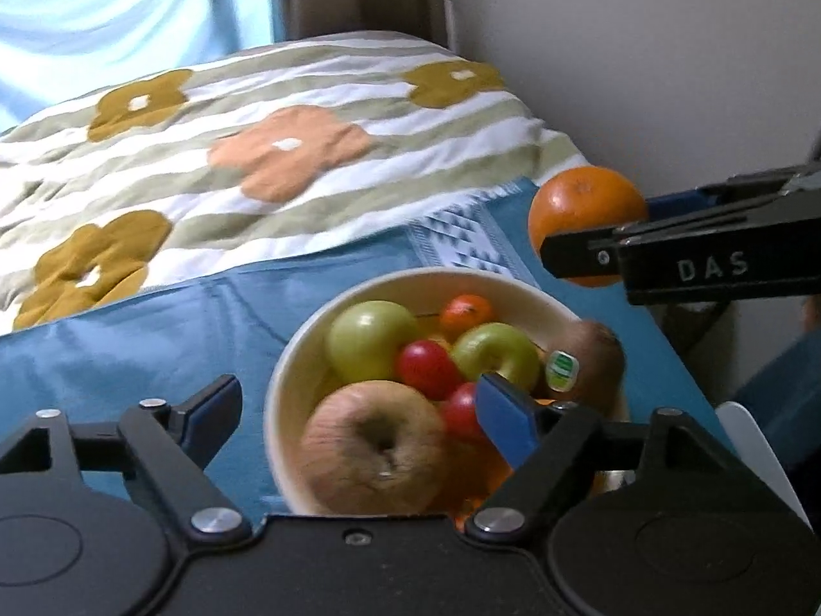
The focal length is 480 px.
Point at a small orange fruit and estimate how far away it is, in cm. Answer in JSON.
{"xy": [466, 314], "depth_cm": 28.8}
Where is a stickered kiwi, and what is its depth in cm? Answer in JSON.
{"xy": [592, 359], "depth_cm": 22.8}
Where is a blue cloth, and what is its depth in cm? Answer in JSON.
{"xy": [123, 349], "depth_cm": 32.4}
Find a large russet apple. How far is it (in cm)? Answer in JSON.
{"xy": [373, 449], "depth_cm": 20.1}
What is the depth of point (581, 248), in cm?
17.2
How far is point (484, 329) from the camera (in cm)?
25.4
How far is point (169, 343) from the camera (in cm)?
32.7
